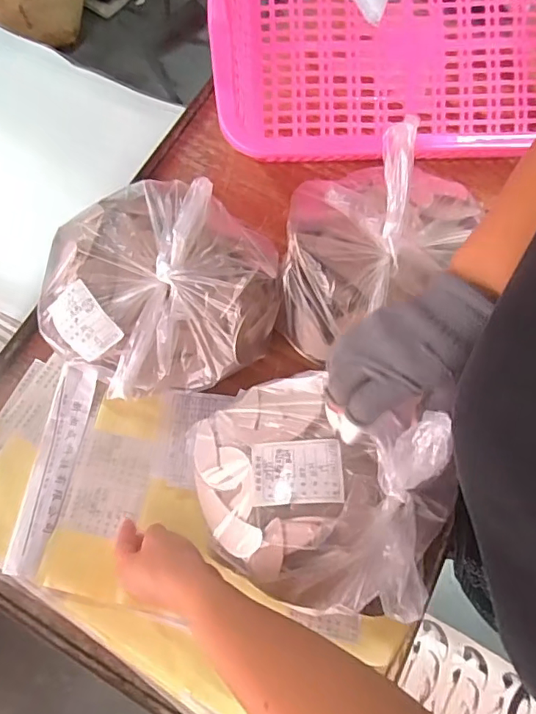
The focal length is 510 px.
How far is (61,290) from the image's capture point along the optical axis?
1.572ft

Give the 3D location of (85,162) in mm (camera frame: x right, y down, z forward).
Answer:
(-423, -451, 1140)

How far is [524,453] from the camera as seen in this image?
0.225 metres

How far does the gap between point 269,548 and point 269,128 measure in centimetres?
51.5

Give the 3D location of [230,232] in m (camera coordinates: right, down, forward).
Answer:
(-0.040, -0.131, 0.534)

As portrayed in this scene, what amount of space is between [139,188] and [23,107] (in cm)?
82.2

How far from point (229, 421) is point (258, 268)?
151mm

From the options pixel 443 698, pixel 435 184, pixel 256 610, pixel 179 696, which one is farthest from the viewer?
pixel 443 698

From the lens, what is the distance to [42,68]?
1.089m

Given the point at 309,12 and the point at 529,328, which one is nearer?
the point at 529,328

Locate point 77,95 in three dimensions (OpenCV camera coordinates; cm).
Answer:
(-42.1, -57.9, 107.9)

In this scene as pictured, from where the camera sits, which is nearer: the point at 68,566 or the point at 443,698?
the point at 68,566

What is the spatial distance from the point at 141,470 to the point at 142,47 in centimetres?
150.3

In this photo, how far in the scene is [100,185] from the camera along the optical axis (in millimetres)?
1171

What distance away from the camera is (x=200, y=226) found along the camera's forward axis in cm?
49.3

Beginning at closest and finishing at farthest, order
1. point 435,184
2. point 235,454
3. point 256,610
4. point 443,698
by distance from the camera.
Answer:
1. point 256,610
2. point 235,454
3. point 435,184
4. point 443,698

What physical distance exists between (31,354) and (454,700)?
969mm

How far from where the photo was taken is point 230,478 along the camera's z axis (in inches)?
16.61

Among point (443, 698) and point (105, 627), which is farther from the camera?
point (443, 698)

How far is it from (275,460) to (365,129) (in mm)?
475

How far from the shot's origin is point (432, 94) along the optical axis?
0.669 meters

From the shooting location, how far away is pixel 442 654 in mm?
1030

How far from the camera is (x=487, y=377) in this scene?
0.839ft
